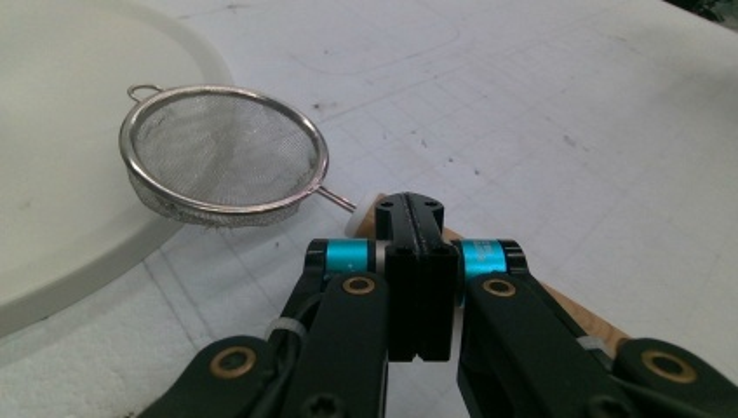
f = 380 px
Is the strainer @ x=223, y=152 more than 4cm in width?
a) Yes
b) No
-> a) Yes
